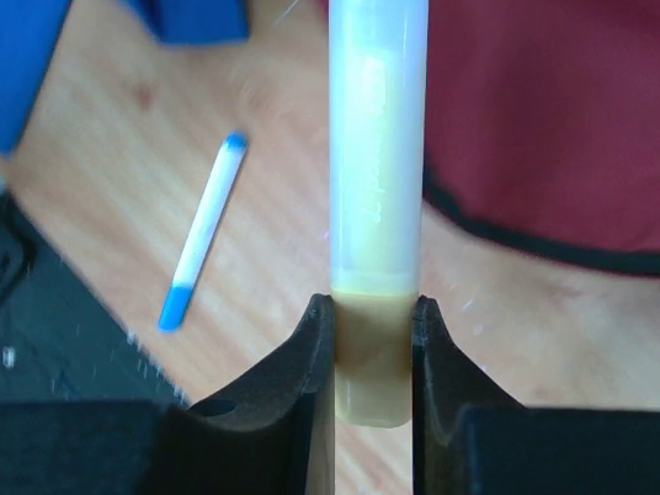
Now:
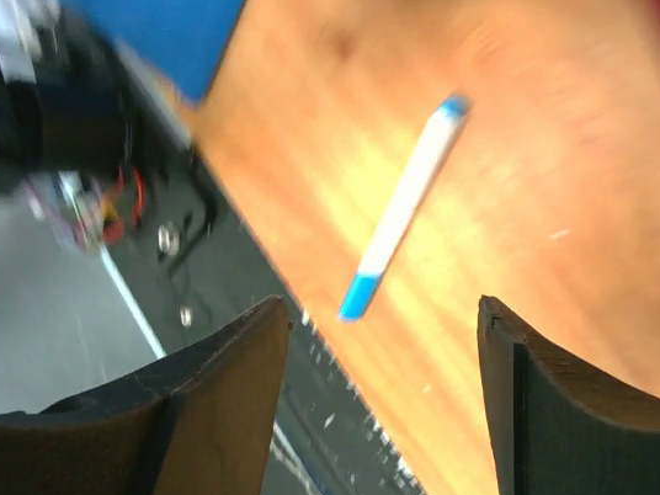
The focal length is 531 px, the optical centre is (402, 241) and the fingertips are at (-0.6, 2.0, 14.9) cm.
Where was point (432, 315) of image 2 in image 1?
[240, 314]
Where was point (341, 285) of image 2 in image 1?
[158, 300]
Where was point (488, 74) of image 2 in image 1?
[260, 114]
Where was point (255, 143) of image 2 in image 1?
[70, 185]
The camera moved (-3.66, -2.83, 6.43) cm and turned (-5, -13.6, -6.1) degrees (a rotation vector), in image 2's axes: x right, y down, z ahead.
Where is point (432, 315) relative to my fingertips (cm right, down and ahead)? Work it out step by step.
In image 1: (240, 314)
Lens distortion: small
Without the rotation = (240, 314) rotated by (5, 13.6, 6.1) degrees = (367, 255)
Disparity in x = 367 - 432 = -65 px
Pixels from centre = 367 - 402 = -35 px
Depth = (focal length · move right - pixels from centre · move ahead) / disparity = (531 · (-3.66) - (-35) · 6.43) / (-65) = (-1943.46 - (-225.05)) / (-65) = -1718.41 / (-65) = 26.4 cm
Right of the camera = (x - centre x) · depth / focal length = (432 - 402) · 26.4 / 531 = 1.5 cm
Down from the camera = (y - centre y) · depth / focal length = (315 - 241) · 26.4 / 531 = 3.7 cm
Offset = (right, down, depth) - fingertips = (1.5, 3.7, 26.4) - (-0.6, 2.0, 14.9) = (2.1, 1.7, 11.5) cm
Is that point where the fingertips would close? no
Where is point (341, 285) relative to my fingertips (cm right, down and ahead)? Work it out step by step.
In image 1: (158, 300)
Lens distortion: small
Without the rotation = (158, 300) rotated by (5, 13.6, 6.1) degrees = (296, 233)
Disparity in y = 233 - 285 = -52 px
Pixels from centre = 233 - 241 = -8 px
Depth = (focal length · move down - pixels from centre · move ahead) / disparity = (531 · (-2.83) - (-8) · 6.43) / (-52) = (-1502.73 - (-51.44)) / (-52) = -1451.29 / (-52) = 27.9 cm
Right of the camera = (x - centre x) · depth / focal length = (341 - 402) · 27.9 / 531 = -3.2 cm
Down from the camera = (y - centre y) · depth / focal length = (285 - 241) · 27.9 / 531 = 2.3 cm
Offset = (right, down, depth) - fingertips = (-3.2, 2.3, 27.9) - (-0.6, 2.0, 14.9) = (-2.6, 0.3, 13.0) cm
Is that point where the fingertips would close? no
